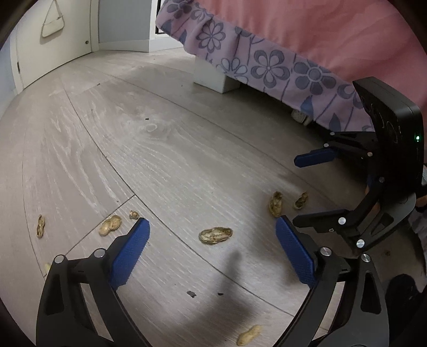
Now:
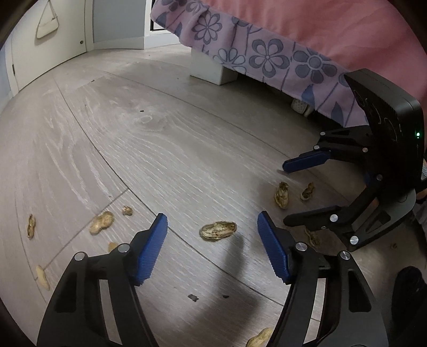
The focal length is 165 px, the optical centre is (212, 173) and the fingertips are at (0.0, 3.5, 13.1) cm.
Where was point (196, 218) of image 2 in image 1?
[196, 223]
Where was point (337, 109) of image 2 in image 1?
[335, 120]
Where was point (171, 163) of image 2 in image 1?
[174, 171]
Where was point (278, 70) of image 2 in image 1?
[278, 81]
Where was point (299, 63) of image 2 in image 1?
[299, 75]
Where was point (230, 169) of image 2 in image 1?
[229, 178]
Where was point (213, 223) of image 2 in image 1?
[211, 228]
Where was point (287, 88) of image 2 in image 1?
[287, 99]
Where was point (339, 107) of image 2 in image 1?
[337, 118]
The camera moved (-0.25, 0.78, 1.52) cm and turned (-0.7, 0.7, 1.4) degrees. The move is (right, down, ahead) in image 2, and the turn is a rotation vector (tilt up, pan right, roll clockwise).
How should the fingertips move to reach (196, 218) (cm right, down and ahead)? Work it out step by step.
Match in image 1: (196, 223)
Lens distortion: small
With the camera's turn undone = (196, 223) rotated by (0.7, -0.7, -1.4) degrees = (195, 221)
Shift in y = 221 - 218 = 3 px, too small to triangulate
Depth by eye ~ 13.8 cm
Right of the camera = (x - centre x) * depth / focal length = (196 - 212) * 13.8 / 165 = -1.3 cm
Down from the camera = (y - centre y) * depth / focal length = (218 - 173) * 13.8 / 165 = 3.8 cm
From the fingertips = (right, down, depth) - fingertips = (-1.3, 3.8, 13.8) - (0.0, 3.5, 13.1) = (-1.3, 0.3, 0.7) cm
Would the fingertips close on that exact spot? maybe
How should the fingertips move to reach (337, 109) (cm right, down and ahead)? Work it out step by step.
Match in image 1: (335, 120)
Lens distortion: too large to triangulate
Depth by eye ~ 19.7 cm
Right of the camera ~ 20.8 cm
Down from the camera ~ -10.6 cm
From the fingertips = (right, down, depth) - fingertips = (20.8, -10.6, 19.7) - (0.0, 3.5, 13.1) = (20.8, -14.1, 6.6) cm
Would the fingertips close on that exact spot? no
